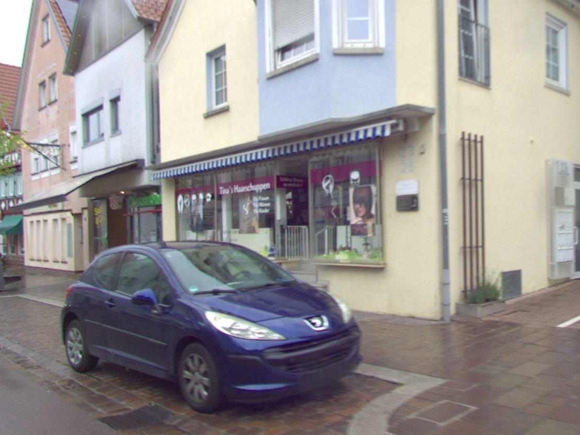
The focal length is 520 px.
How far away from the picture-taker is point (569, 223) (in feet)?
34.0

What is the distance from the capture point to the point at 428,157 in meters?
8.04

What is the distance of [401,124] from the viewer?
8.06m

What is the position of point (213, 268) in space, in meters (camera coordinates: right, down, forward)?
(-0.94, 0.64, 6.90)

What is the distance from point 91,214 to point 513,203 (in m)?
17.6

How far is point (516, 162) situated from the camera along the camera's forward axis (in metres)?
9.45

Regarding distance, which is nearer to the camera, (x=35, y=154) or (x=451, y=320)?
(x=451, y=320)

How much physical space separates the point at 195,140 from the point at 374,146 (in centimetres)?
610

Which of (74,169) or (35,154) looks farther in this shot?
(35,154)

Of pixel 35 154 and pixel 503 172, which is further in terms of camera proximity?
pixel 35 154

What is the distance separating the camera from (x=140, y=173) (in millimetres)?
16619

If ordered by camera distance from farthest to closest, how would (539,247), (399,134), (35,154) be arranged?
(35,154), (539,247), (399,134)

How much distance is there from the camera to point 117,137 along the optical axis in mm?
18067

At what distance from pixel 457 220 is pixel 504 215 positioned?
147 centimetres

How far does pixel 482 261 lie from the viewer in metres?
8.56

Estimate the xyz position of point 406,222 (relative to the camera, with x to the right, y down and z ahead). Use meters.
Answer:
(1.92, 0.07, 8.40)

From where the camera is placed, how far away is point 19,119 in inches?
1161

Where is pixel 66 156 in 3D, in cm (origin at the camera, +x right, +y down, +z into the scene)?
(-933, -248, 2395)

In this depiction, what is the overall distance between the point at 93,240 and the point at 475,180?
17632 millimetres

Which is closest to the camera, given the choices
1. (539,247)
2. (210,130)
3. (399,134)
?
(399,134)

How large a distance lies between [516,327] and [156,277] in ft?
21.6

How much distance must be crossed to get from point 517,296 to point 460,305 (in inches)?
76.8

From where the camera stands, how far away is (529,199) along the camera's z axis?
9.75 m
